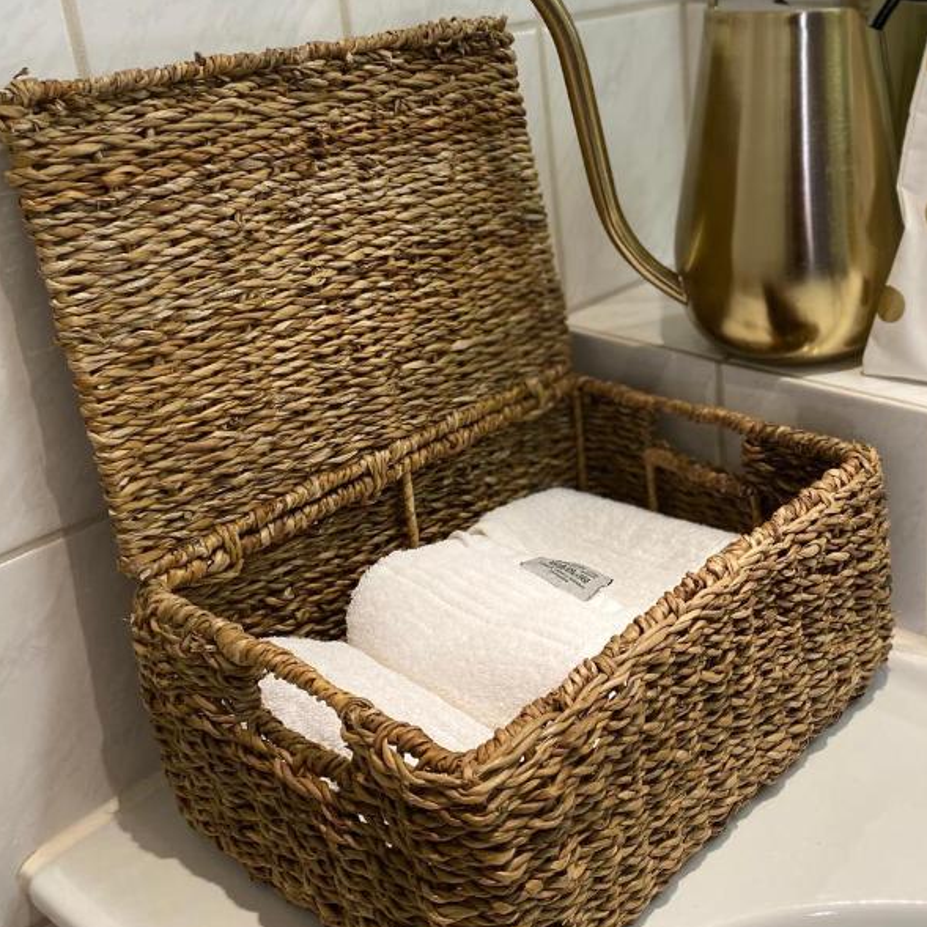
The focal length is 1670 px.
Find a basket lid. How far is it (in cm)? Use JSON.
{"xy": [282, 262], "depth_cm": 75.1}
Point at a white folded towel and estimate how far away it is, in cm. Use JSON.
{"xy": [474, 624], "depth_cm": 74.3}
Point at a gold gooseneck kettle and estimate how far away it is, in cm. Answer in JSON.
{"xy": [765, 156], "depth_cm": 81.2}
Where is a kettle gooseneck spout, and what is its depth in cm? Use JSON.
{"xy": [584, 118], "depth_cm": 82.2}
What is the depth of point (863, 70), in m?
0.813
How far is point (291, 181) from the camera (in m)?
0.750
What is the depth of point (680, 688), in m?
0.682
